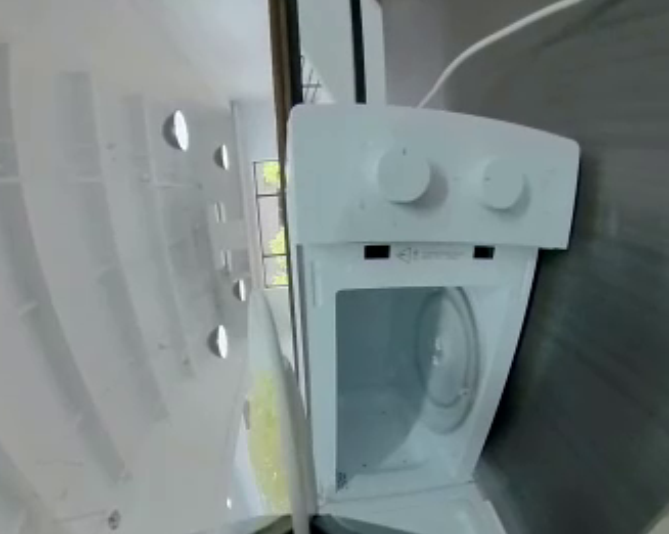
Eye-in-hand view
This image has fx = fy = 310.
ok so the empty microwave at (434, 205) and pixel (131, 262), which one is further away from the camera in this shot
Pixel (131, 262)
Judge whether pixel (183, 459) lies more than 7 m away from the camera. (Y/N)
N
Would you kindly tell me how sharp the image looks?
Somewhat soft and blurry.
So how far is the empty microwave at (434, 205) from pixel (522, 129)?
About 0.10 m
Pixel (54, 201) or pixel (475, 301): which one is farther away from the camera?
Pixel (54, 201)
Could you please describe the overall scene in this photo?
The view is turned on its side and shows a white microwave with two round knobs, standing open with a glass turntable visible inside. A grey surface is on the right, and a pale ceiling with round lights is on the left. A window with greenery outside can be seen in the background, and a blurry white and yellow object is near the bottom.
